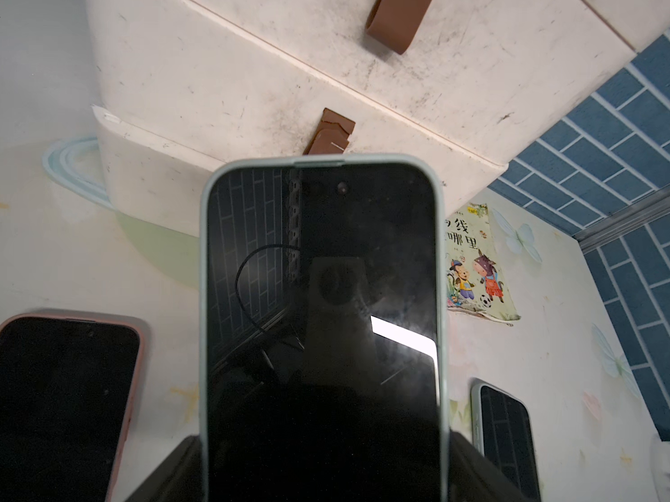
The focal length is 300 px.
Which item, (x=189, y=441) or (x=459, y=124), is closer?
(x=189, y=441)

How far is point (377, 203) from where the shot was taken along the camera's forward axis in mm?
91

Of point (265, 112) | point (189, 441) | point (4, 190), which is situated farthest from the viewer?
point (4, 190)

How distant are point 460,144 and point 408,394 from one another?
6.38 inches

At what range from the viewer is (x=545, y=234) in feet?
1.98

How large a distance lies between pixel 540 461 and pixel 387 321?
365 mm

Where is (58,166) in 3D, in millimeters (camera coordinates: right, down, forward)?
(-211, -60, 224)

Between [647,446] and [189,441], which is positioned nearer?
[189,441]

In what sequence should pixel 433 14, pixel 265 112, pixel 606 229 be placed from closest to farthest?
pixel 433 14
pixel 265 112
pixel 606 229

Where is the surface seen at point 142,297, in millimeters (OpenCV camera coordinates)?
(-137, 31, 208)

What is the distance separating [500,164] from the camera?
215 millimetres

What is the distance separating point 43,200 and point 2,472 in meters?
0.16

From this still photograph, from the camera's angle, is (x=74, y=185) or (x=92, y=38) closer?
(x=92, y=38)

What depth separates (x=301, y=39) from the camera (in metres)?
0.15

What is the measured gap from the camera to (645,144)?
52.4 centimetres

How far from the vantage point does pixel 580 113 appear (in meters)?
0.49

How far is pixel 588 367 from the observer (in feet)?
1.51

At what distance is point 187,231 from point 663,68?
62.8 cm

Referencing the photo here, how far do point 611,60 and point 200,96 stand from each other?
20.9cm

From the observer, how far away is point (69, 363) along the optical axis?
16.8 cm

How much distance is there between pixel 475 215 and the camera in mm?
485

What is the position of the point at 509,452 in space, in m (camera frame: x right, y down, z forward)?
(0.169, 0.184, 0.292)

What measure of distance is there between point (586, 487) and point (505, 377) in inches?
5.51
